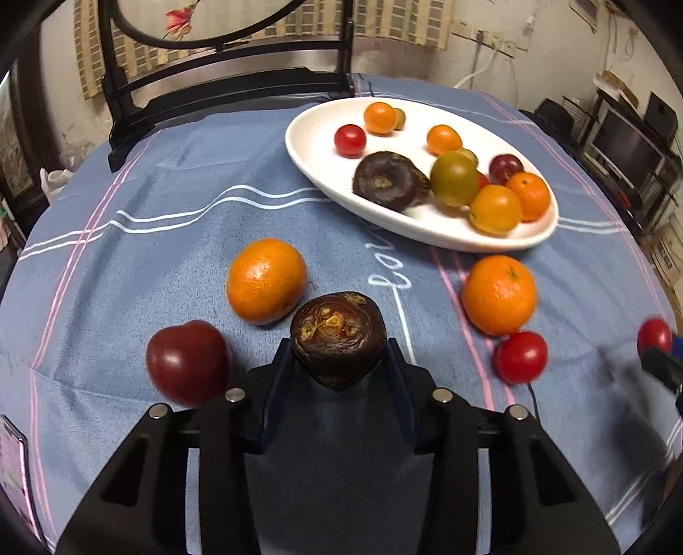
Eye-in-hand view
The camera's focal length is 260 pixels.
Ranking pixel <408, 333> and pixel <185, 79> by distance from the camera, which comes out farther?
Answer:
Pixel <185, 79>
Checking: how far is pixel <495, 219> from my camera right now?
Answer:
Approximately 5.9 inches
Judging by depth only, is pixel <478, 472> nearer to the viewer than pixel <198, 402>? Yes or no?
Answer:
Yes
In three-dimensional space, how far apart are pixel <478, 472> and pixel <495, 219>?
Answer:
Approximately 6.1 inches
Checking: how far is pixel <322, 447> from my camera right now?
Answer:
Approximately 3.9 inches
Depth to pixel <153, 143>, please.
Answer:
Approximately 10.2 inches
